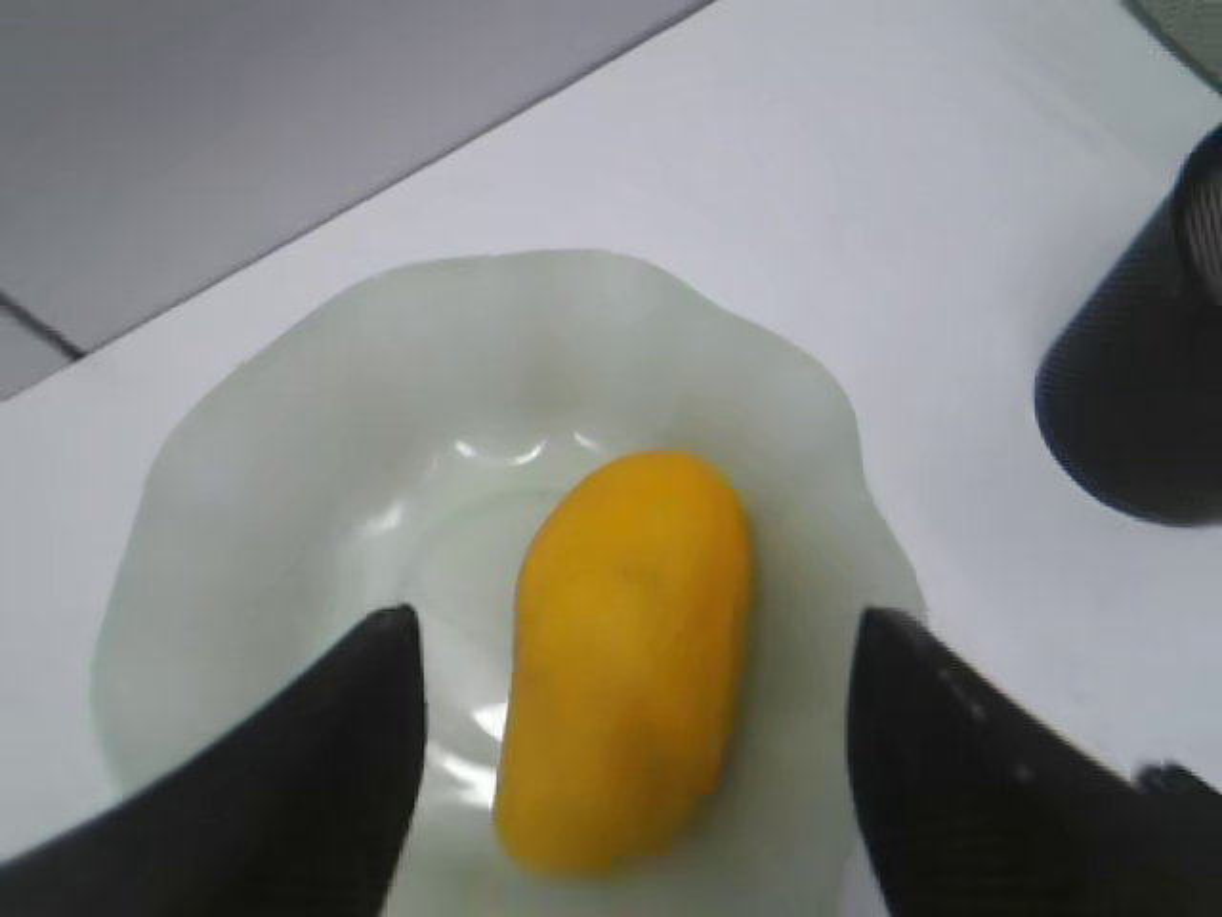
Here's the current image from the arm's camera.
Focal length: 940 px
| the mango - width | 6 cm |
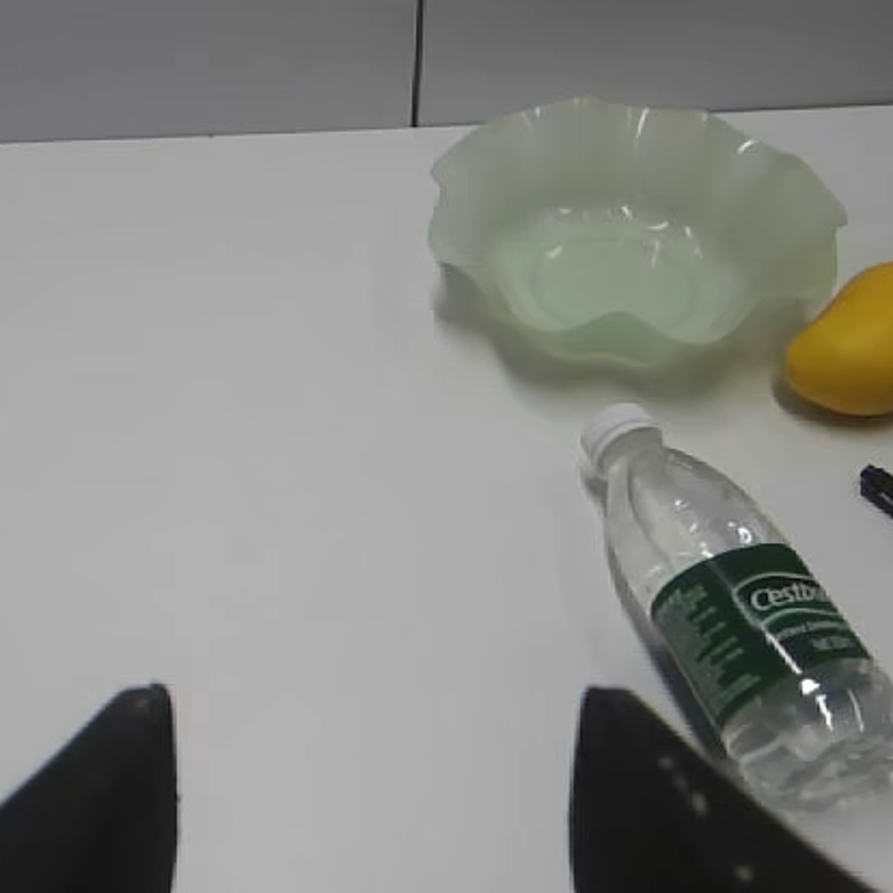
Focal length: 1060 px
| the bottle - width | 7 cm |
